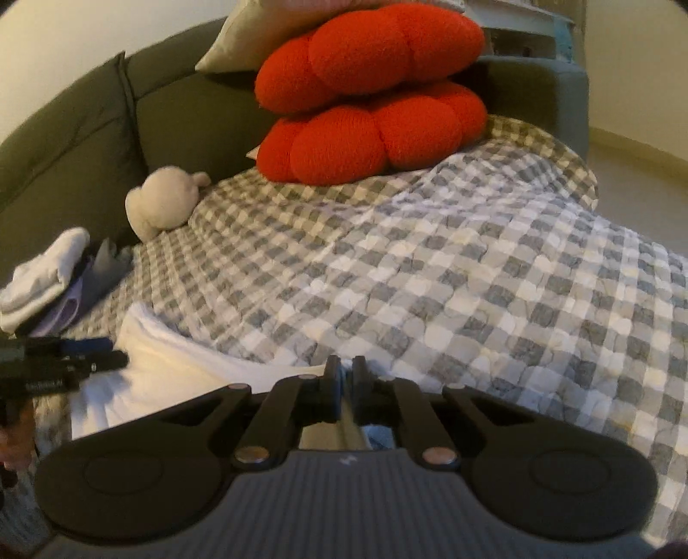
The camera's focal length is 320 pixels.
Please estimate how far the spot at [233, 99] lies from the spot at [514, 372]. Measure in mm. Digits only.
679
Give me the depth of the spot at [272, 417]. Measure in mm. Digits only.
70
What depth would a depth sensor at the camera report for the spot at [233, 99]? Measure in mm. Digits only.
557
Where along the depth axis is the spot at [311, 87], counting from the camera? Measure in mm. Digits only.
353
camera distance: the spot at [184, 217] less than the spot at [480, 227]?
No
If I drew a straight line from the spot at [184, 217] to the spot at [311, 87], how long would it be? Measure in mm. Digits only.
297
